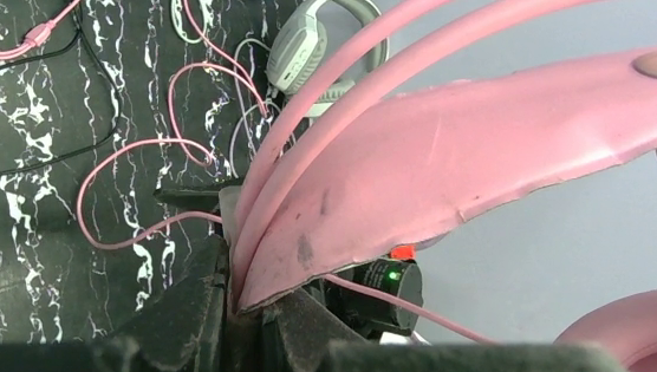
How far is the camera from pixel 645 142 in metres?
0.097

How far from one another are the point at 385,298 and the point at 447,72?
1.619 ft

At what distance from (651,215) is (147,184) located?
641 mm

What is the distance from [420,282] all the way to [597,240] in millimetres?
397

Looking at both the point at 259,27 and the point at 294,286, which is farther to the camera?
the point at 259,27

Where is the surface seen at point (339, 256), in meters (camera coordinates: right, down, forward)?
(0.002, 0.013, 0.094)

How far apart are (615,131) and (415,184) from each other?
36 mm

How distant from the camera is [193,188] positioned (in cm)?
41.3

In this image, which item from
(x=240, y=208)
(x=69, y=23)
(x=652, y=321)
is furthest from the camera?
(x=69, y=23)

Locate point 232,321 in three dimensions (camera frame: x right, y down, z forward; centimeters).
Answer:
(-1.9, 2.6, 9.8)

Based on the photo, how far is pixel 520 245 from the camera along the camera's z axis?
801 millimetres

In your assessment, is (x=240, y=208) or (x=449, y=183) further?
(x=240, y=208)

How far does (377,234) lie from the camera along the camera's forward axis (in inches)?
3.68

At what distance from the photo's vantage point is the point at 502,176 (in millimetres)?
95

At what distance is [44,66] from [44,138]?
2.92 inches

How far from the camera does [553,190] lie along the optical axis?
30.35 inches

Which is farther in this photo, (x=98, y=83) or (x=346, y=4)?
(x=346, y=4)

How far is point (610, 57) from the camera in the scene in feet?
0.365

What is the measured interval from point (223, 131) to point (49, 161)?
0.270 metres

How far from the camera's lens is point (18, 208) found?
464mm

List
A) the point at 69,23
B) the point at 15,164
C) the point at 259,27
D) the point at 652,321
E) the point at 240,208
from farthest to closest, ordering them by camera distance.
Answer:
the point at 259,27 → the point at 69,23 → the point at 15,164 → the point at 652,321 → the point at 240,208

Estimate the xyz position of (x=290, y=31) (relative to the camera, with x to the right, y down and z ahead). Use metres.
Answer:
(-0.058, -0.227, 0.749)

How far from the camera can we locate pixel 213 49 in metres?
0.693
